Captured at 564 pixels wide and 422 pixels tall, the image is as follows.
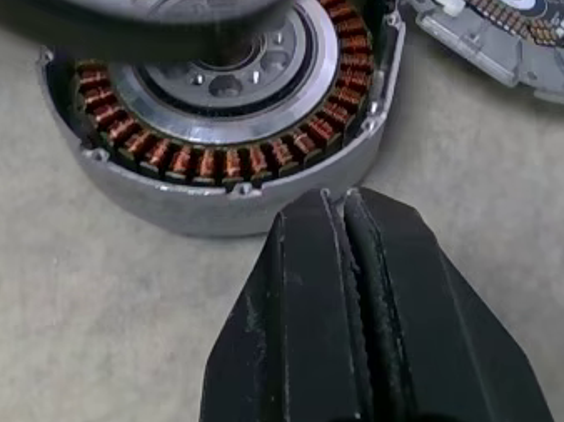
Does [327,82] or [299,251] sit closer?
[299,251]

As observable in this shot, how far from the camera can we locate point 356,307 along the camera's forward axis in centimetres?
7.0

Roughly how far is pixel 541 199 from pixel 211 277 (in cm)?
8.0

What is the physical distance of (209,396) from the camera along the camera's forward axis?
64 millimetres

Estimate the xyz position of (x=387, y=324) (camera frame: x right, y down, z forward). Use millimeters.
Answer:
(10, 11, 67)

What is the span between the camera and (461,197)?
0.518 feet

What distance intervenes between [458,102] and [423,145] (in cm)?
1.7

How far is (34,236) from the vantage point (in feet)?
0.474

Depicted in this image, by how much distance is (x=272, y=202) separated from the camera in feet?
0.457

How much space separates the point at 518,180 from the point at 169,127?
8.4 centimetres

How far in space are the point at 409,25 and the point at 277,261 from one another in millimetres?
122

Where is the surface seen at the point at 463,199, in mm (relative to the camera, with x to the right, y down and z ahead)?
(42, -3, 158)

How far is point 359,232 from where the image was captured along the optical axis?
80 millimetres

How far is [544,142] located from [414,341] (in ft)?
0.391

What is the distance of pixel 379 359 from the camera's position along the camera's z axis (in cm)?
6.5

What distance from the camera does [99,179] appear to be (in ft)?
0.462

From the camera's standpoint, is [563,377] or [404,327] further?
[563,377]

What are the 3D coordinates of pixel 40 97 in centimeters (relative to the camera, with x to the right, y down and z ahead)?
(-6.0, -2.8, 16.1)

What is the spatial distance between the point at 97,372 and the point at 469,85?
0.373 ft

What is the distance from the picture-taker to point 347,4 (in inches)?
6.42

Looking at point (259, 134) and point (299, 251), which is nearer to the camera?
point (299, 251)
